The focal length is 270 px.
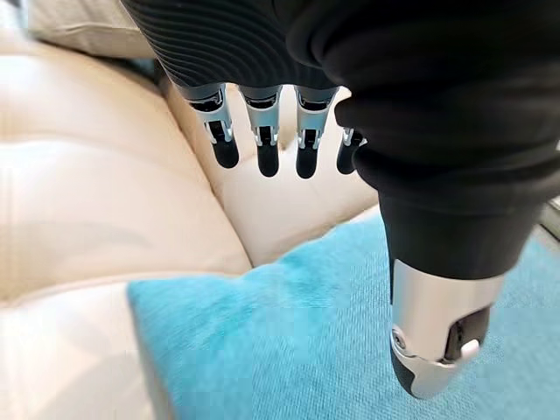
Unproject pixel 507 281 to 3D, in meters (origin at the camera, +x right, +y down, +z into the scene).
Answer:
(0.172, 0.044, 0.212)

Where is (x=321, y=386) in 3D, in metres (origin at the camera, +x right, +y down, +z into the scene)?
(0.022, 0.099, 0.168)

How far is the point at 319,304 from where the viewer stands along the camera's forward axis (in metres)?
0.21

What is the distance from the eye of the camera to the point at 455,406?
0.16 m

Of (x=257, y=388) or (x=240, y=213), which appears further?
(x=240, y=213)

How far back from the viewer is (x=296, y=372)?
0.17m

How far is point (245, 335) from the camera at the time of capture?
0.627ft

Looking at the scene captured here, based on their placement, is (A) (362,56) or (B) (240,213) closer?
(A) (362,56)

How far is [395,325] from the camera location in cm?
7.2

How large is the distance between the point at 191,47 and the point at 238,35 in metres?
0.02

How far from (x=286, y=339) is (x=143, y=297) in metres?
0.12

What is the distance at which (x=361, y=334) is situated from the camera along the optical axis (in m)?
0.19

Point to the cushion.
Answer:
(333, 342)

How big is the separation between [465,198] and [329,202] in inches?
15.50

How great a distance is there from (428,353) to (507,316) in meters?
0.18

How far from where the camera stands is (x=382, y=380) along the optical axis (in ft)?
0.55

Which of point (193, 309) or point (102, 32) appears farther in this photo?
point (102, 32)

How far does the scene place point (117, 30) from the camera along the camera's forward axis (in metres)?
0.56
